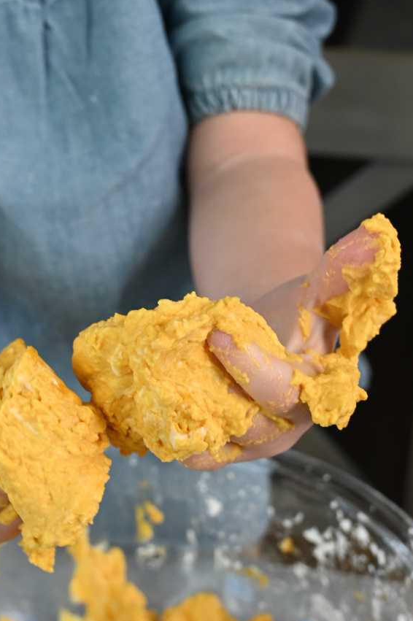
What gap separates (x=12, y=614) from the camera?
59 cm

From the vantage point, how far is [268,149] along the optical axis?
60 cm

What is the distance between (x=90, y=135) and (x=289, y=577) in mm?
282

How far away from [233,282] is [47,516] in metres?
0.20

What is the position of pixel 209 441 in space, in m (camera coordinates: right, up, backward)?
(0.00, -0.05, -0.39)

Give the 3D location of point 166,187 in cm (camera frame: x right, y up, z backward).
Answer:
(-3, 8, -65)

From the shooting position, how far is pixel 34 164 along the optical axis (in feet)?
2.07

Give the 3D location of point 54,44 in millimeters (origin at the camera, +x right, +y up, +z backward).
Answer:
(-92, 161, -622)

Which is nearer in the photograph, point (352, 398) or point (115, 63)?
point (352, 398)

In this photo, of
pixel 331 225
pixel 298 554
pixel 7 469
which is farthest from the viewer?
pixel 331 225

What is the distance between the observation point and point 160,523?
0.61 meters

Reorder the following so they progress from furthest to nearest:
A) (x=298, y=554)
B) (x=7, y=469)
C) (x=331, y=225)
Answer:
1. (x=331, y=225)
2. (x=298, y=554)
3. (x=7, y=469)

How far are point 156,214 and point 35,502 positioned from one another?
315mm

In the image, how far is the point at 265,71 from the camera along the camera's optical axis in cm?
61

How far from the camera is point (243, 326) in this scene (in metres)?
0.38

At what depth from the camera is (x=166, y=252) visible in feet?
2.27

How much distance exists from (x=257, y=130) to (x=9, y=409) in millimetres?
294

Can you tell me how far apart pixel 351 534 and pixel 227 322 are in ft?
0.75

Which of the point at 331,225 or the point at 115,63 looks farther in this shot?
the point at 331,225

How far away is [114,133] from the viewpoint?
627 mm

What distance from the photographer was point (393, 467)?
142 cm

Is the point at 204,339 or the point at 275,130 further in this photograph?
the point at 275,130

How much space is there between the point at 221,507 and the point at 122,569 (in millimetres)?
66
